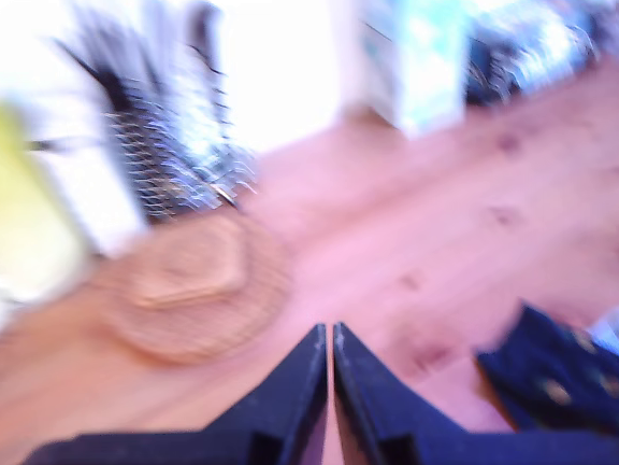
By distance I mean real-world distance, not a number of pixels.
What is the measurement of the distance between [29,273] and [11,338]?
8.0 centimetres

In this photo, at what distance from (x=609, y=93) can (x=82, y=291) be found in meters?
0.880

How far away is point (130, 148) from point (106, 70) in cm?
8.9

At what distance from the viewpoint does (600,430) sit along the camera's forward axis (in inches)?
14.66

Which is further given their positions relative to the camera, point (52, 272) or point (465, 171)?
point (465, 171)

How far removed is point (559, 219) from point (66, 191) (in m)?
0.578

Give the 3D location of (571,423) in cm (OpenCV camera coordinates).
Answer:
(20.5, 14.9, 38.0)

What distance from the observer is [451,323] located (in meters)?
0.494

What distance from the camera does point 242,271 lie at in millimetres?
524

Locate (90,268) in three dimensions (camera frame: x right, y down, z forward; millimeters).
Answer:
(-269, 44, 603)

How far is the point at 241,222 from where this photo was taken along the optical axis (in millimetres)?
634

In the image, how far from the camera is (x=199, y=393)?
0.470m

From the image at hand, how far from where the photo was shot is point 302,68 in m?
0.682

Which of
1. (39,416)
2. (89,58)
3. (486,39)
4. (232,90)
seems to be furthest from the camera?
(486,39)

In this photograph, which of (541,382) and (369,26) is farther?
(369,26)

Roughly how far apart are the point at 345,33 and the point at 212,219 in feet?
1.053

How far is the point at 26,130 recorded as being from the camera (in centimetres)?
52.3

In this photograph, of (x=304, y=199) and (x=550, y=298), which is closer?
(x=550, y=298)

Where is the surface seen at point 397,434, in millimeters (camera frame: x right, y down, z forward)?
(14, 31, 76)

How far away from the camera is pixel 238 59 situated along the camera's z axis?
0.629 metres

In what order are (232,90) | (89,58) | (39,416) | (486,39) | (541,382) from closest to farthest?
(541,382), (39,416), (89,58), (232,90), (486,39)

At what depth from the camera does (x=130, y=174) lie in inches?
23.64

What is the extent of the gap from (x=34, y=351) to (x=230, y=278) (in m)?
0.234
